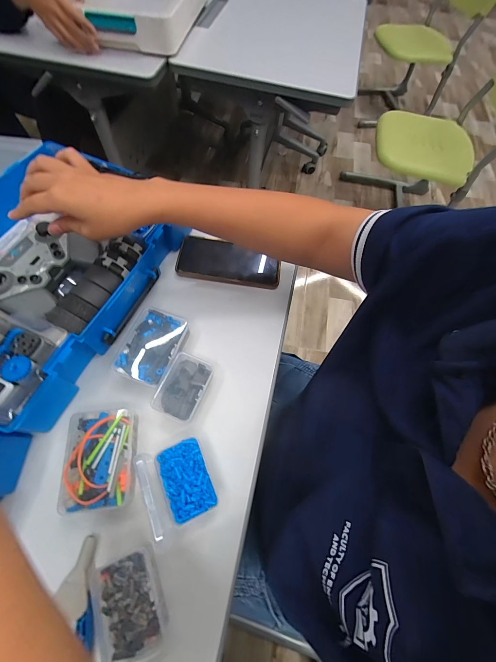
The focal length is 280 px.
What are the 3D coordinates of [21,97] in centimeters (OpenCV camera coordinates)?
(-72.4, -74.8, 83.6)

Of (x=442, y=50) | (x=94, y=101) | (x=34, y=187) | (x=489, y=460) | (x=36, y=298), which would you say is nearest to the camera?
(x=489, y=460)

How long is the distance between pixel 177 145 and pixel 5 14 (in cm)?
69.2

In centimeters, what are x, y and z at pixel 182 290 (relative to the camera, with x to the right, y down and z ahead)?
(-10.1, -6.3, 41.7)

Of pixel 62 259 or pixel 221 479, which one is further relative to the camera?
pixel 62 259

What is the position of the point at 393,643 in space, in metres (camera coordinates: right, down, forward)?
(0.066, 0.143, 0.134)

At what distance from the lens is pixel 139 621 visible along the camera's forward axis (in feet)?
0.835

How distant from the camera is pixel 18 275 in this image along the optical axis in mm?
340

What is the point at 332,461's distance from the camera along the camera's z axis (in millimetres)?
259

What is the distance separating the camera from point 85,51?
0.635 m

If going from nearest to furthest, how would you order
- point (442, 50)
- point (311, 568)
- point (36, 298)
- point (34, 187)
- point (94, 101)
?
1. point (311, 568)
2. point (34, 187)
3. point (36, 298)
4. point (94, 101)
5. point (442, 50)

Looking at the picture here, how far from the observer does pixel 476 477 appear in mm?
163

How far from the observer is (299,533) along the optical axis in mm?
253

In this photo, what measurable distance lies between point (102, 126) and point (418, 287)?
3.305 ft

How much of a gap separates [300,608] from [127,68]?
100.8cm

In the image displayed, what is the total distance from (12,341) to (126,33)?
0.786m

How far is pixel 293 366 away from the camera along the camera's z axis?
0.551 meters

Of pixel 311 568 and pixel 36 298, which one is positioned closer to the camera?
pixel 311 568

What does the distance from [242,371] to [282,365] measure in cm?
18.6

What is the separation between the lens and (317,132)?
146.8 centimetres

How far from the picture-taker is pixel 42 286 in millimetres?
345

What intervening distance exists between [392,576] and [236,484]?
193mm

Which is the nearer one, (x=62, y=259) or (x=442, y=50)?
(x=62, y=259)
